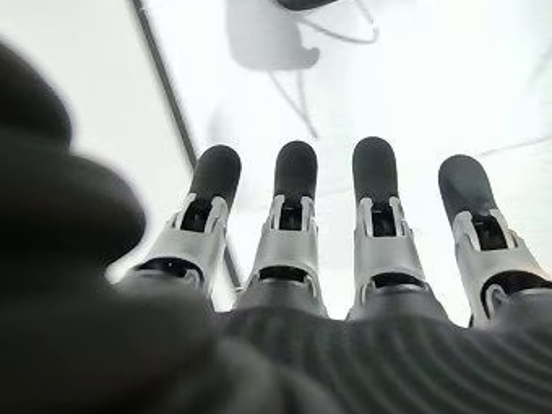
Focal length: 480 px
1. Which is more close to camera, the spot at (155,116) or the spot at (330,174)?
The spot at (155,116)
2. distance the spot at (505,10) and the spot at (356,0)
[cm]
16.1 centimeters
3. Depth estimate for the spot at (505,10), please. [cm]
49.7 centimeters
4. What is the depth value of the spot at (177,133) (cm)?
54.9 centimeters
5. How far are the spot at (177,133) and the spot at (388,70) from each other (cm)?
25.2 centimeters
